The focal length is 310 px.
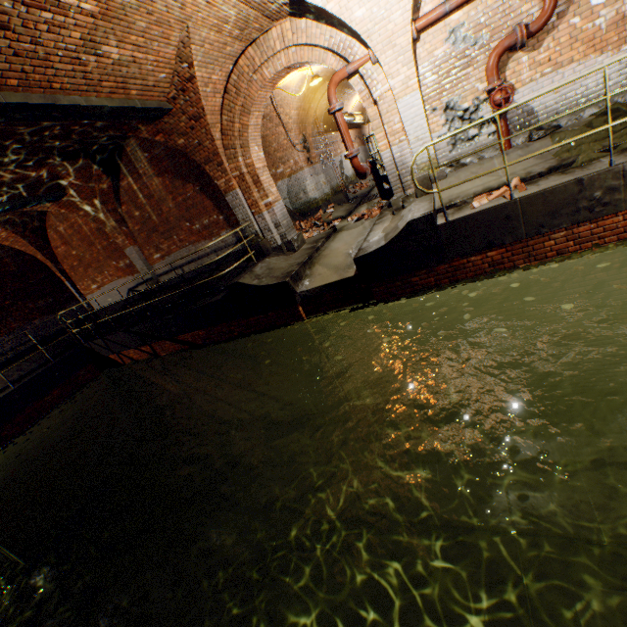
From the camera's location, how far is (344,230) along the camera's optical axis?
1012 centimetres

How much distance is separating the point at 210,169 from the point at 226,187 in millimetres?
608

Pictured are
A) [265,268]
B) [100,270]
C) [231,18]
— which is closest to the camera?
[231,18]

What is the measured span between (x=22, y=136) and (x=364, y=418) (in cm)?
997

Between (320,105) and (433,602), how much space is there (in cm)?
1754

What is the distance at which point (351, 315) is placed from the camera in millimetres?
7445

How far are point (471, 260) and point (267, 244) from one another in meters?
5.60

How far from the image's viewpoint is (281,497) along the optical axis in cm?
826

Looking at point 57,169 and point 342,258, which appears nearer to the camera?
point 342,258

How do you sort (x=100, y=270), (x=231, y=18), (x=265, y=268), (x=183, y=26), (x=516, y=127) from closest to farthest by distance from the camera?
(x=183, y=26), (x=231, y=18), (x=516, y=127), (x=265, y=268), (x=100, y=270)

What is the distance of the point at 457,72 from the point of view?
6223 millimetres

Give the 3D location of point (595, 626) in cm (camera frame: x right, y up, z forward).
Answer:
(397, -441, 441)

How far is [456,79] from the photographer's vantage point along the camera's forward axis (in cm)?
628

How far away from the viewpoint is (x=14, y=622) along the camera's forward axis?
8.05m

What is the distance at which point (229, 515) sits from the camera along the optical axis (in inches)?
339

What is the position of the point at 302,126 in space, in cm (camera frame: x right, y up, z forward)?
(-47, 774, 1300)

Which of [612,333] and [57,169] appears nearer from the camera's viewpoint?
[612,333]

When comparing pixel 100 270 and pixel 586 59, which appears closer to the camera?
pixel 586 59

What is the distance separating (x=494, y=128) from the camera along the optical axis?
647cm

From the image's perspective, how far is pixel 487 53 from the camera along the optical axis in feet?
19.5

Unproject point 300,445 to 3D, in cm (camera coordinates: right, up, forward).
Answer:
(-38, -383, 912)

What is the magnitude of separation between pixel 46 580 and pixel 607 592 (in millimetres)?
12910

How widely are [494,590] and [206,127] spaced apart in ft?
36.1
